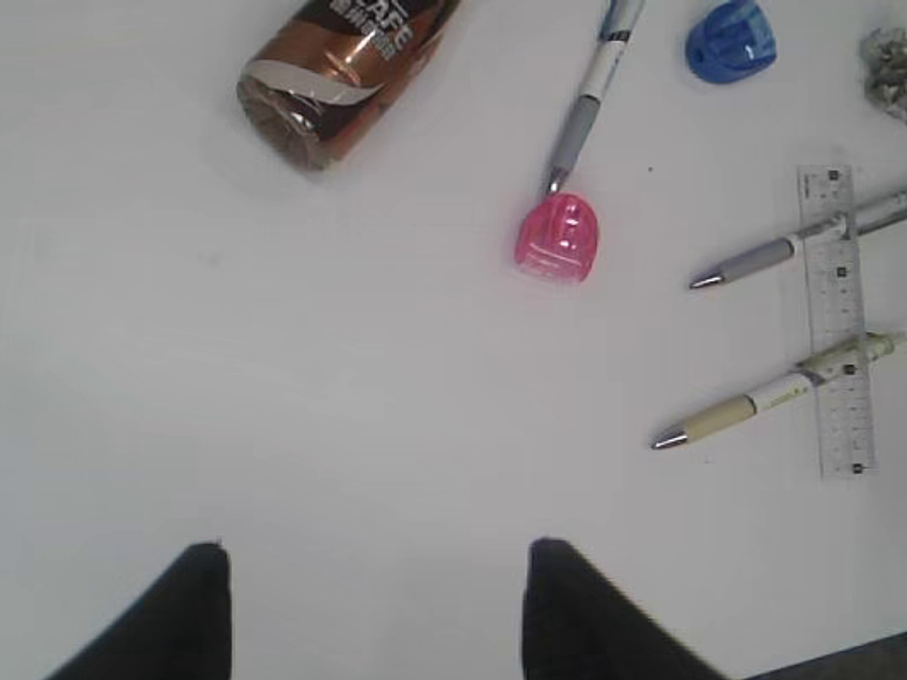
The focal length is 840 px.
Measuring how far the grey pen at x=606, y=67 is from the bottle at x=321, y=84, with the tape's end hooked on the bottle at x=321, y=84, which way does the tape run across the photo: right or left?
right

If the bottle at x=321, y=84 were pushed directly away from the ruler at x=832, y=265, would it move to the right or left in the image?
left

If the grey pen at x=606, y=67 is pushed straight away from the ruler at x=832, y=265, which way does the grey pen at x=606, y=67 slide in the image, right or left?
left

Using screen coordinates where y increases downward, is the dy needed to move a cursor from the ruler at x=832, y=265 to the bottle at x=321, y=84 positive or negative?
negative

